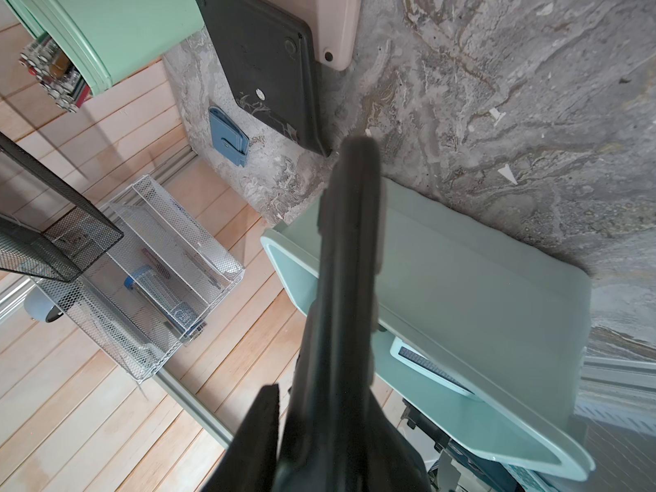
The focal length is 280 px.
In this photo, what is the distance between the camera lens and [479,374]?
0.621 ft

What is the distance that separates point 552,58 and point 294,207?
1.415 ft

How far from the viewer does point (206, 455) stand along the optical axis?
25.47 inches

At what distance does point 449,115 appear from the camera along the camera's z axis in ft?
0.740

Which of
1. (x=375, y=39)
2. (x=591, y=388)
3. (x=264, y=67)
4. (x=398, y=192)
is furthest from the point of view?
(x=591, y=388)

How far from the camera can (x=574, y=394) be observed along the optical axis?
188 mm

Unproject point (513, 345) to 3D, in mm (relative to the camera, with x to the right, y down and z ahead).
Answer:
(132, 66, 203)

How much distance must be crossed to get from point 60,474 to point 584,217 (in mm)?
977

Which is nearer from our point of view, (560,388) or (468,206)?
(560,388)

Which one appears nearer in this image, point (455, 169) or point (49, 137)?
point (455, 169)

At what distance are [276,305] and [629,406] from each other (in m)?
0.660

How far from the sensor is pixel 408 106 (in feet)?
0.795

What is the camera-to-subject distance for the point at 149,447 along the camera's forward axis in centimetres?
62.2

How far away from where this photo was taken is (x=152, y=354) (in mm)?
571

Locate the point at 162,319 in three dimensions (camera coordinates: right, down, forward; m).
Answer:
(-0.388, 0.160, 0.627)

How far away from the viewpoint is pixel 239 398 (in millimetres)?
699

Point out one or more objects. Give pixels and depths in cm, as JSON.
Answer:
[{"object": "storage box", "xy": [471, 297], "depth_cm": 22.6}, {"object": "calculator", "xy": [281, 85], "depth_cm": 25.6}]

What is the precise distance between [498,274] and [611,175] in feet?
0.306
